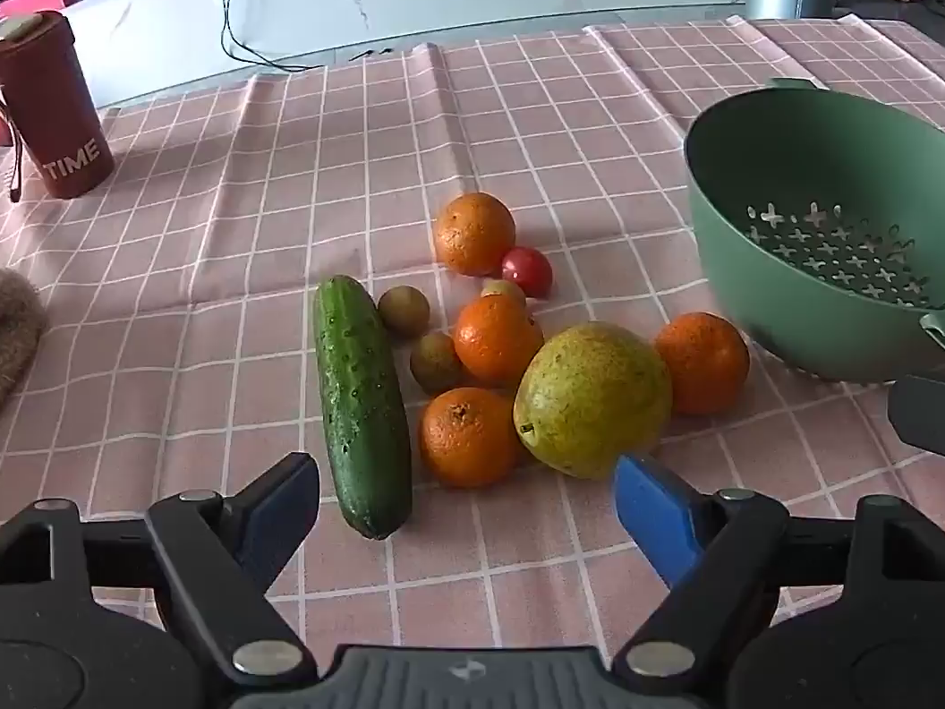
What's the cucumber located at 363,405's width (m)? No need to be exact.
0.04 m
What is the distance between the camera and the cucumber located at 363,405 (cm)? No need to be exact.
28 cm
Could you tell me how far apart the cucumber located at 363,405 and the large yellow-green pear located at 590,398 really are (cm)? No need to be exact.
10 cm
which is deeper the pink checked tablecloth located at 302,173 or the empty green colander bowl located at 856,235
the pink checked tablecloth
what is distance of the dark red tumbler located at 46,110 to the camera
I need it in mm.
453 mm
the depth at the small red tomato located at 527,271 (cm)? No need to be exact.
35 cm
